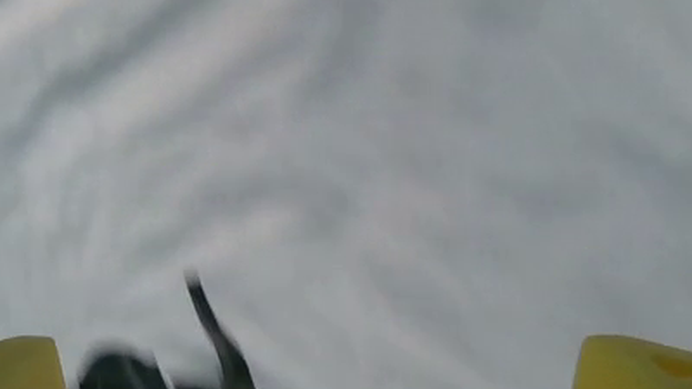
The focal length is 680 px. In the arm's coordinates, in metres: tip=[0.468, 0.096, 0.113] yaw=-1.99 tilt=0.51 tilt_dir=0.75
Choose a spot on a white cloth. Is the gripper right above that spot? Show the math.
White cloth: at (398, 14)
Spot straight below the gripper: (490, 155)
Error right in the picture ~ -0.026 m
Error up in the picture ~ 0.037 m
Picture right, in the arm's axes = (cos(yaw), sin(yaw)) = (cos(-1.99), sin(-1.99)) = (-0.407, -0.913)
Picture up, in the arm's axes = (-sin(yaw), cos(yaw)) = (0.913, -0.407)
Move = error right * picture right + error up * picture up = -0.026 * (-0.407, -0.913) + 0.037 * (0.913, -0.407) = (0.044, 0.009) m
Target = tip + move = (0.468, 0.096) + (0.044, 0.009) = (0.512, 0.105) m
Distance to move = sqrt(0.044**2 + 0.009**2) = 0.045 m
Lined up (within 0.02 m)? 0.045 >= 0.02, so no
